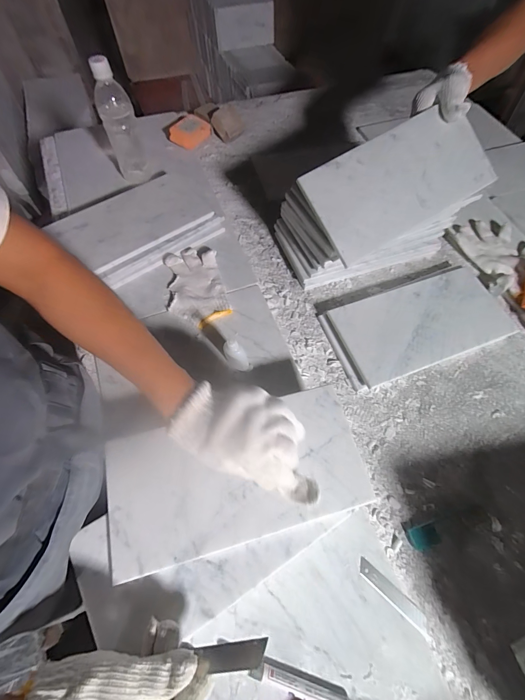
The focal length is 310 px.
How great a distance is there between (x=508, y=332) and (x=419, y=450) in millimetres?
276

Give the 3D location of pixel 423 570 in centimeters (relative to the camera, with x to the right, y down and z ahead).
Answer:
(21.3, 29.1, 40.4)

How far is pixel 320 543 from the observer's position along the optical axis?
398 millimetres

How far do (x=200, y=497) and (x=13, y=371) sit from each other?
0.234 metres

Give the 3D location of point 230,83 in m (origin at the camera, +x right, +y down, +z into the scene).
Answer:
(-0.170, -1.431, 1.644)

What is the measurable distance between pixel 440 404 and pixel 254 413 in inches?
14.24

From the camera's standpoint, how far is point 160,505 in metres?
0.356

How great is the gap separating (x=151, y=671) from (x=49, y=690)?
7.4cm

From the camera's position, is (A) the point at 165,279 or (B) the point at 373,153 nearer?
(B) the point at 373,153

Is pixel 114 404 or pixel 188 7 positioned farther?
pixel 188 7

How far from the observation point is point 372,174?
18.90 inches

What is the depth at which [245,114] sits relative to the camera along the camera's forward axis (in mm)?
850

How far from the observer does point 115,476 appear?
363 mm

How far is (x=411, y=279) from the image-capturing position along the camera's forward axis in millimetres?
602

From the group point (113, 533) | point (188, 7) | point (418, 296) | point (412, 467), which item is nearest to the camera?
point (113, 533)

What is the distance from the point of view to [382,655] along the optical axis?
1.174ft

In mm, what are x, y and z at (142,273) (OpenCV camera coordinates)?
(-226, -144, 577)

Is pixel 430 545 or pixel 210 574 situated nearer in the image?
pixel 210 574

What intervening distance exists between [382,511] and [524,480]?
23.1 cm

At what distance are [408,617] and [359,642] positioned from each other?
6.8 cm

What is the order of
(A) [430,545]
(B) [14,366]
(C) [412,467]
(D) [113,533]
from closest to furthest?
(B) [14,366] < (D) [113,533] < (A) [430,545] < (C) [412,467]

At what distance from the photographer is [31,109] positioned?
5.556 feet

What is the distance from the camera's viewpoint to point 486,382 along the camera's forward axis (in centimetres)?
53.0
